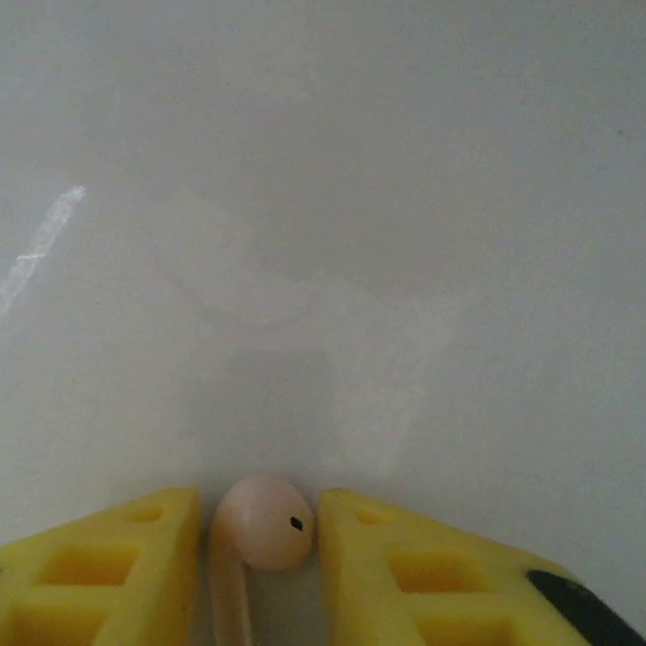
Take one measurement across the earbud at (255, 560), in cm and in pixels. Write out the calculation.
True span ≈ 1.6 cm
Edges: (209, 560), (303, 560)
Span in pixels = 303 - 209 = 94 px
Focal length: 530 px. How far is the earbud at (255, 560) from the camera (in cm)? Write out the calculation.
Depth = focal length · true span / span in pixels = 530 · 1.6 / 94 = 9.0 cm
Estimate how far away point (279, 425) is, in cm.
9.9
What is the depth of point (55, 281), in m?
0.10
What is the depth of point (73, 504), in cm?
9.7
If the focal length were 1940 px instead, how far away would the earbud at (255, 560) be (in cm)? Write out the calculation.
Depth = focal length · true span / span in pixels = 1940 · 1.6 / 94 = 33.0 cm
